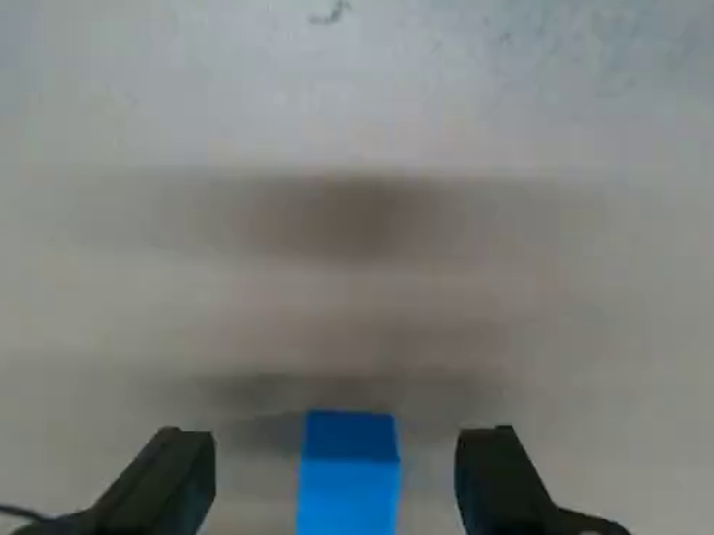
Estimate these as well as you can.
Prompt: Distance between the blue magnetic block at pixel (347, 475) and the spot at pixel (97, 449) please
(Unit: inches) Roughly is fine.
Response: 4 inches

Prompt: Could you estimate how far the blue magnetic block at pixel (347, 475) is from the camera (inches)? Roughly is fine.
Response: 8 inches

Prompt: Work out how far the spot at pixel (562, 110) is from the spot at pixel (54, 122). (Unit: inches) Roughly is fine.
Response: 7 inches

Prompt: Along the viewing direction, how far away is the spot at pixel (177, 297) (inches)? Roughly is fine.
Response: 8 inches

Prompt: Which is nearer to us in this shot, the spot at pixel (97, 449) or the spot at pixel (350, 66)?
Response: the spot at pixel (350, 66)

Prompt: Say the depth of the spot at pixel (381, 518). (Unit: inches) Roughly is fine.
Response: 8 inches

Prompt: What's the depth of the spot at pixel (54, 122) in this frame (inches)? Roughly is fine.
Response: 8 inches

